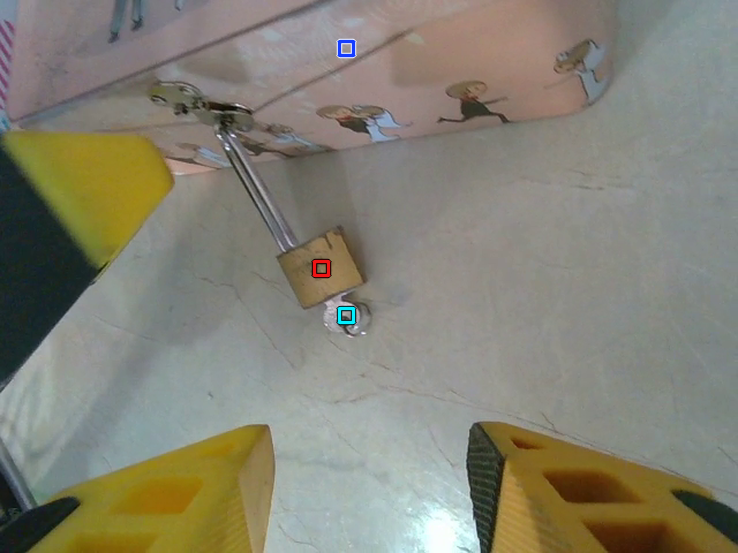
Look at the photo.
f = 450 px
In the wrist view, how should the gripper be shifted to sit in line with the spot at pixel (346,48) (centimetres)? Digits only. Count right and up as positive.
(-0.6, 7.5)

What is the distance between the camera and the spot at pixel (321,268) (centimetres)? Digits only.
18.2

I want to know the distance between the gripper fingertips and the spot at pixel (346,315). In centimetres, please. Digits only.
10.3

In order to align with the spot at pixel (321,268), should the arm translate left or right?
left

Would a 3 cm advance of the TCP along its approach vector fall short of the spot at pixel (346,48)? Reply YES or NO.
YES.

